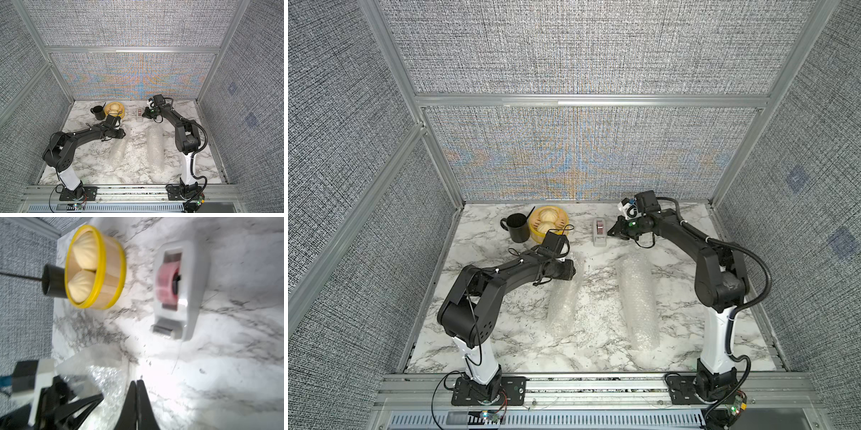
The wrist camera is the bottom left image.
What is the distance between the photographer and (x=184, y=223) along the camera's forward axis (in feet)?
0.570

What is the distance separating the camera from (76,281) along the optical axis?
0.245 meters

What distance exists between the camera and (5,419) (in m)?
0.184

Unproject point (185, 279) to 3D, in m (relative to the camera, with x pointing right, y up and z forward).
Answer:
(0.048, 0.045, 0.132)

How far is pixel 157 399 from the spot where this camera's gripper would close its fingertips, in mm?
139

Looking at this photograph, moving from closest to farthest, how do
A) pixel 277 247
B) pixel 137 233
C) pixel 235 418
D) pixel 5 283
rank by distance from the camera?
pixel 277 247
pixel 235 418
pixel 137 233
pixel 5 283

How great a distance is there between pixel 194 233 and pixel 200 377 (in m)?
0.186

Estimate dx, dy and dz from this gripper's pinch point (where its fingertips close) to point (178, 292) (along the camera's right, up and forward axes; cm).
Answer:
(4.6, 8.2, 4.4)

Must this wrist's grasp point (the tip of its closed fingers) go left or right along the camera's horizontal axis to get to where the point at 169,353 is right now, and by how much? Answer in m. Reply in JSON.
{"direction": "right", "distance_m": 0.047}

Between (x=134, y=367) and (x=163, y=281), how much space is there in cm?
17.1

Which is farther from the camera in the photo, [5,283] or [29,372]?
[5,283]

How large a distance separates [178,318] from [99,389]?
0.197 metres

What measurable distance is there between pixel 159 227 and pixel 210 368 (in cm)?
21.6

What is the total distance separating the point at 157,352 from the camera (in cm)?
20.9

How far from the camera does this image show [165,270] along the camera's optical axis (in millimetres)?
133

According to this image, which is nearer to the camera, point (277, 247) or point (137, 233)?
point (277, 247)

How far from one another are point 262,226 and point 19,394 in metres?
0.348

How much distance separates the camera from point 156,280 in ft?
0.451

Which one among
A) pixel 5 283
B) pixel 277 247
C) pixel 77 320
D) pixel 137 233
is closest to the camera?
pixel 277 247

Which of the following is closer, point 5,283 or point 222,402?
point 222,402

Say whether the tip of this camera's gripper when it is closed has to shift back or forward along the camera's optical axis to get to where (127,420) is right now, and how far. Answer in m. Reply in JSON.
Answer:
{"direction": "back", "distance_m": 0.036}

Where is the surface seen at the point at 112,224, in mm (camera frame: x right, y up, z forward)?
(-71, 219, 276)

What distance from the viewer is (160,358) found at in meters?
0.206

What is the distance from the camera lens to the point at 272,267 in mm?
124

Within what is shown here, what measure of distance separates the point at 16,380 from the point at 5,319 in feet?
1.783

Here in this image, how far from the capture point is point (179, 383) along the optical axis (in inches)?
7.35

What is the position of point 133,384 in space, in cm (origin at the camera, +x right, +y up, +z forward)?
(-0.6, -4.2, 8.8)
